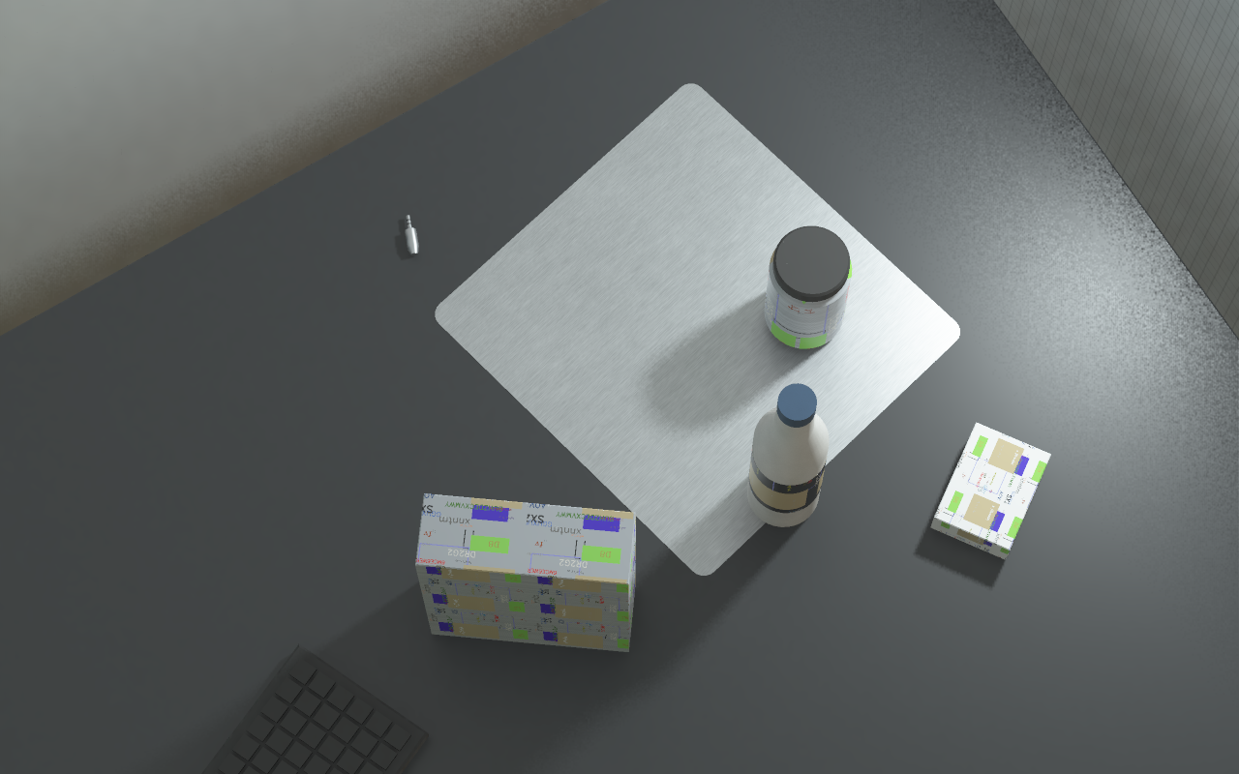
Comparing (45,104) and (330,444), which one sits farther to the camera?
(45,104)

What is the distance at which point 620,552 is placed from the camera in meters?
2.317

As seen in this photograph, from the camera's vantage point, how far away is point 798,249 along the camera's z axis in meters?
2.488

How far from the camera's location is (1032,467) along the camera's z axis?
2524mm

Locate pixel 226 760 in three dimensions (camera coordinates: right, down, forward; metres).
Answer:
(-0.315, 0.300, 2.457)

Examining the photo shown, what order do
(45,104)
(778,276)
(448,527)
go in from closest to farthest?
1. (448,527)
2. (778,276)
3. (45,104)

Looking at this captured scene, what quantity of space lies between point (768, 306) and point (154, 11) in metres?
0.657

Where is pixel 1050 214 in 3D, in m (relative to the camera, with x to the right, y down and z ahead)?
(0.370, -0.148, 2.630)

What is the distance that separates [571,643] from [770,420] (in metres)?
0.262

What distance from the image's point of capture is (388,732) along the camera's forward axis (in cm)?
246.4

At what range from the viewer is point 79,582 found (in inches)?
99.38

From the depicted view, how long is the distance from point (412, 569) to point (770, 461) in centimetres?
32.7

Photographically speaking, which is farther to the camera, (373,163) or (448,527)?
(373,163)

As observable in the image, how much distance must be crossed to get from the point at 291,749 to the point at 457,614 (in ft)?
0.570

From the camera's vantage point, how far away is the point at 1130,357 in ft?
8.486

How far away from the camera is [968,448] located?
253.0cm

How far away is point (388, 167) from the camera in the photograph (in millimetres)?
2647
